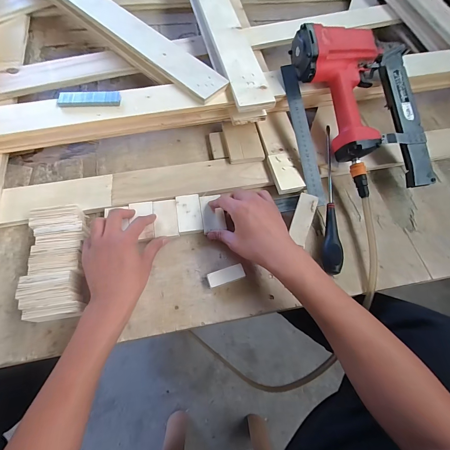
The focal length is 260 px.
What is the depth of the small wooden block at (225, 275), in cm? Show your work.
Opposite edges: (207, 282), (243, 269)
Physical size ≈ 6.2 cm
Size in the image = √((243 - 207)² + (282 - 269)²) = 38 px
Depth = focal length · physical size / size in the image = 260 · 6.2 / 38 = 42.4 cm
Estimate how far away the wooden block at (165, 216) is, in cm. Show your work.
Opposite edges: (163, 200), (167, 237)
Physical size ≈ 6.6 cm
Size in the image = √((167 - 163)² + (237 - 200)²) = 37 px
Depth = focal length · physical size / size in the image = 260 · 6.6 / 37 = 46.4 cm
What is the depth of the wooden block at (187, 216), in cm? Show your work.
Opposite edges: (187, 195), (191, 232)
Physical size ≈ 6.8 cm
Size in the image = √((191 - 187)² + (232 - 195)²) = 37 px
Depth = focal length · physical size / size in the image = 260 · 6.8 / 37 = 47.8 cm
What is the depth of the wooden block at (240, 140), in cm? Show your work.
Opposite edges: (224, 144), (261, 144)
Physical size ≈ 7.7 cm
Size in the image = 261 - 224 = 37 px
Depth = focal length · physical size / size in the image = 260 · 7.7 / 37 = 54.1 cm
